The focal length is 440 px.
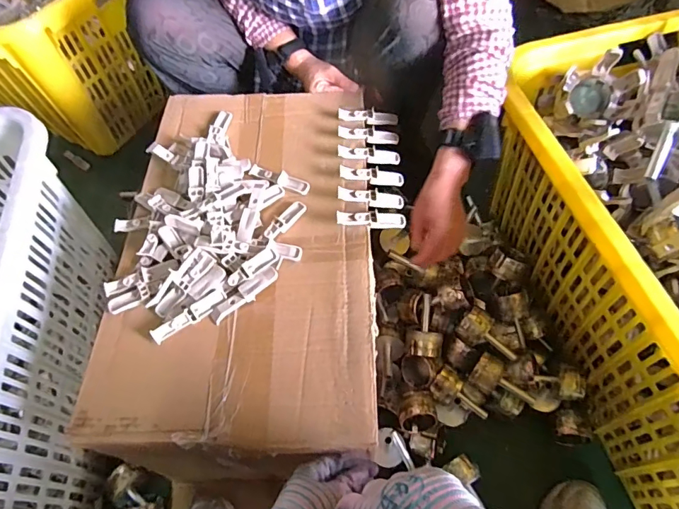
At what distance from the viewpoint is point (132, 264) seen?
0.656m

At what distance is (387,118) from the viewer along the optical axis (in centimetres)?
78.4

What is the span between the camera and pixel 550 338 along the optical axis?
2.843 feet

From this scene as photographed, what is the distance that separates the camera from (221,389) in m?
0.539

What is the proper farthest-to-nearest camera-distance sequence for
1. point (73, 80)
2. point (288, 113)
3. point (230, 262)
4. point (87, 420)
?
point (73, 80) > point (288, 113) > point (230, 262) > point (87, 420)

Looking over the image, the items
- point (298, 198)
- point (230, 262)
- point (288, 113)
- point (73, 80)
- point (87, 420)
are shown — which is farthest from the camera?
point (73, 80)

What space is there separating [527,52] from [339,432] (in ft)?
2.191

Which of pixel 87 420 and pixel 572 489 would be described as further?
pixel 572 489

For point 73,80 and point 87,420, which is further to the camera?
point 73,80

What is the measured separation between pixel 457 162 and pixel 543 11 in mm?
1203

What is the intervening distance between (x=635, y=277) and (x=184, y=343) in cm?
55.3

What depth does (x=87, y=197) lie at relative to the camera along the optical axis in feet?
4.194

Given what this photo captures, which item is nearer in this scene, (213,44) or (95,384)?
(95,384)

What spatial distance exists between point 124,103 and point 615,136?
1211mm

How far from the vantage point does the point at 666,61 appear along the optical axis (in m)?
0.586

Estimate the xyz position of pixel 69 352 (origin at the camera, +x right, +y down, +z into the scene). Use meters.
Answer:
(-0.450, 0.163, 0.739)

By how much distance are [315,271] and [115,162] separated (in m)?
0.998

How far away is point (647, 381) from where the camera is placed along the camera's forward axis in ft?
1.930

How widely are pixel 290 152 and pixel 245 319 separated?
30.9cm

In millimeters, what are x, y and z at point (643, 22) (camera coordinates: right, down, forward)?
(526, -402, 768)

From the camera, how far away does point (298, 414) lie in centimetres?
51.4

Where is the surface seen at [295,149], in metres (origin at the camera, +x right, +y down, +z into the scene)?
(-0.075, -0.179, 0.754)

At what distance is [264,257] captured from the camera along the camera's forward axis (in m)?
0.613
